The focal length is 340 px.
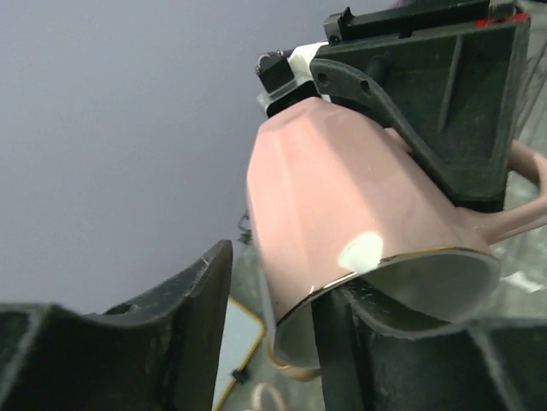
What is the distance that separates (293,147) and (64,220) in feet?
2.005

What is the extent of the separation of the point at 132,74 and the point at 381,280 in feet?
2.170

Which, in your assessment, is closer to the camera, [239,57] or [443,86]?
[443,86]

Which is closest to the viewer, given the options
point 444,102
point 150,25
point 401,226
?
point 401,226

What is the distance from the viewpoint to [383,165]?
116 mm

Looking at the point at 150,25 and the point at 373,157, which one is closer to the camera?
the point at 373,157

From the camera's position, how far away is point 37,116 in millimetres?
561

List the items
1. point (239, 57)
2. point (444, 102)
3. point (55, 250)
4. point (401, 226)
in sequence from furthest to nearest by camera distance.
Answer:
point (239, 57) > point (55, 250) > point (444, 102) > point (401, 226)

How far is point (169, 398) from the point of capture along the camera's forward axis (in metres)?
0.068

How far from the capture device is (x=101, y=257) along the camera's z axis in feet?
2.133

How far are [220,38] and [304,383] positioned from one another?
2.330 feet

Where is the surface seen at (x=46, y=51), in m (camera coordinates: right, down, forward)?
(-0.381, -0.262, 0.557)

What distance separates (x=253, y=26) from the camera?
785mm

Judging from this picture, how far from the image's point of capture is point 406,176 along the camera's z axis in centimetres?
11.2

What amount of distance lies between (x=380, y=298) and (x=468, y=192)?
0.060 metres

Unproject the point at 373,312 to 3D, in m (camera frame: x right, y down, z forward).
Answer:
(0.022, 0.023, 0.074)

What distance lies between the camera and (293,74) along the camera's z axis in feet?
0.756

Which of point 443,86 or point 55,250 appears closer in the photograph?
point 443,86

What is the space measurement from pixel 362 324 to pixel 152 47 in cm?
72.8

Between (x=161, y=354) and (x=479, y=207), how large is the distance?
4.41 inches

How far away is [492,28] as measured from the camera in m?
0.136

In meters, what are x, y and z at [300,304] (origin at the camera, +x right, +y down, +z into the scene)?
(0.008, 0.028, 0.098)

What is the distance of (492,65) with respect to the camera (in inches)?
5.58
